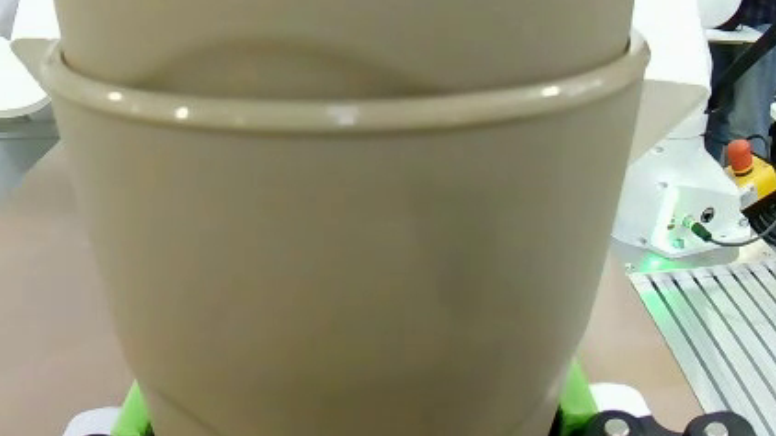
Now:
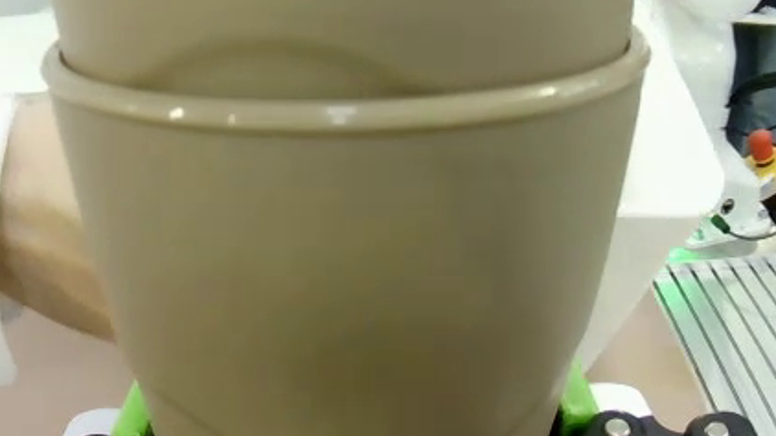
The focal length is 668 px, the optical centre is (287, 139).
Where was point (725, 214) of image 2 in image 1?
[705, 222]
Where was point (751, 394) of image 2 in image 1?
[739, 397]
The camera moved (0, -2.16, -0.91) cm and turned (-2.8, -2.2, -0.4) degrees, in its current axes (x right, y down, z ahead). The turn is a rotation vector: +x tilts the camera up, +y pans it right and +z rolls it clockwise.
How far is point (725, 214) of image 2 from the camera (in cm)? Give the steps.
Same point in image 1: (705, 222)
Lens distortion: too large to triangulate
Depth by eye ≈ 73.4 cm
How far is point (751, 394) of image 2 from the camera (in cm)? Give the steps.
Same point in image 1: (739, 397)
Lens distortion: too large to triangulate
Depth by eye ≈ 50.6 cm
